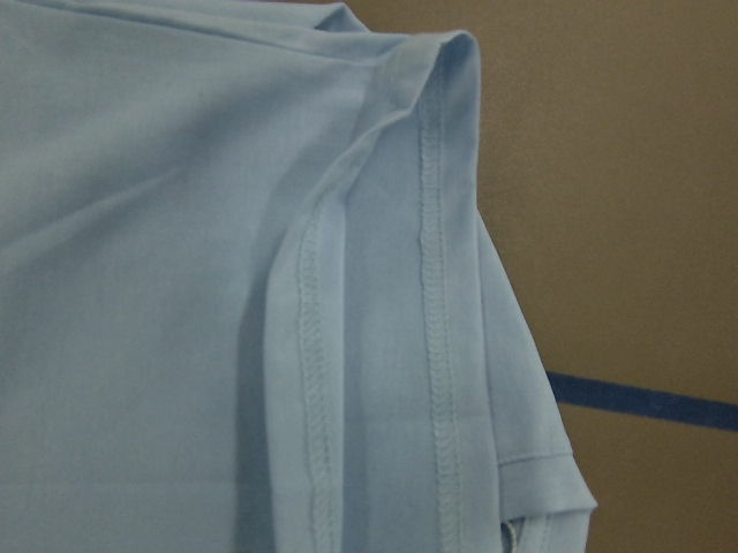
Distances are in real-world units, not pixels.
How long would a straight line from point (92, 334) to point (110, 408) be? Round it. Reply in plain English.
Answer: I'd say 2 cm.
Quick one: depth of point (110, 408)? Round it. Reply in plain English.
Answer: 15 cm.
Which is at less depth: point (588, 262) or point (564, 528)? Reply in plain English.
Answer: Point (564, 528) is in front.
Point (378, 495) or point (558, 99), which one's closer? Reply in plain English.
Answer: Point (378, 495) is nearer.
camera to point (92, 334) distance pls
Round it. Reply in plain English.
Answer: About 16 cm.
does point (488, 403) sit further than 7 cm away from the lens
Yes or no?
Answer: Yes.
